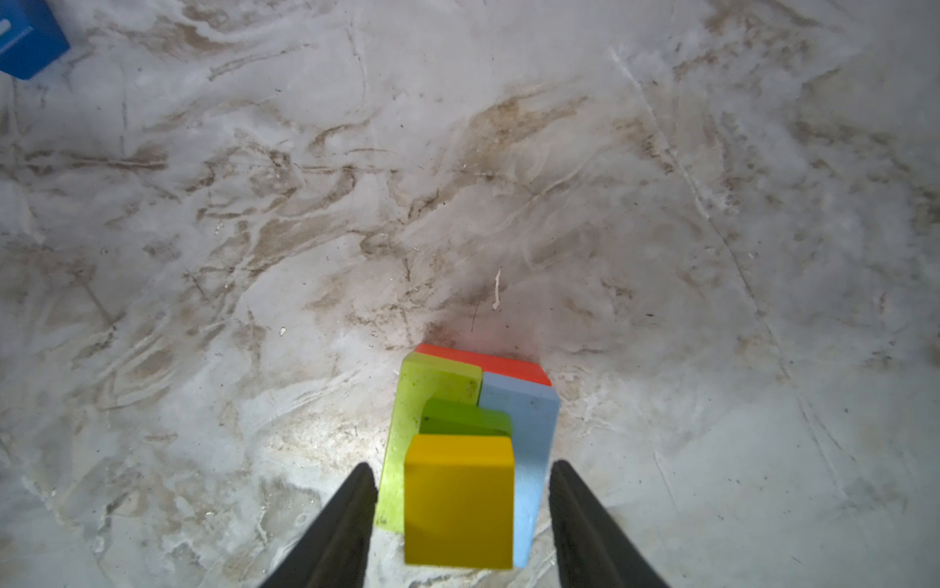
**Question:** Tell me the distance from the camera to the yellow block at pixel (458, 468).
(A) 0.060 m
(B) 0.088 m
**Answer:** (B) 0.088 m

